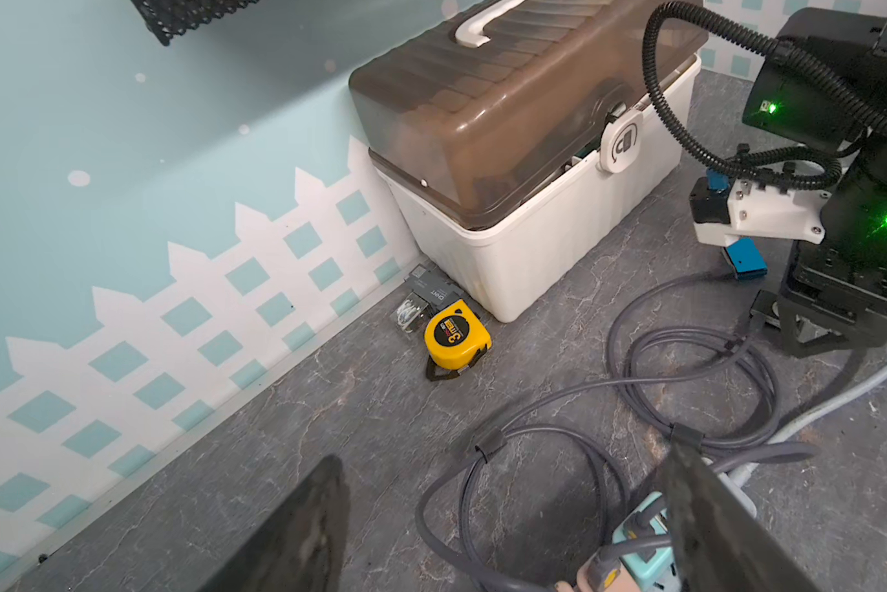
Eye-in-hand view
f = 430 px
Before I do anything, I need to know how wide the yellow tape measure @ x=457, y=336 is. Give it in meters.
0.06

Which is at less depth: the teal charger @ x=646, y=568 or the yellow tape measure @ x=457, y=336?
teal charger

Compute the norm of the vector from the yellow tape measure @ x=457, y=336 to the teal charger @ x=646, y=568. Give it in meters.
0.22

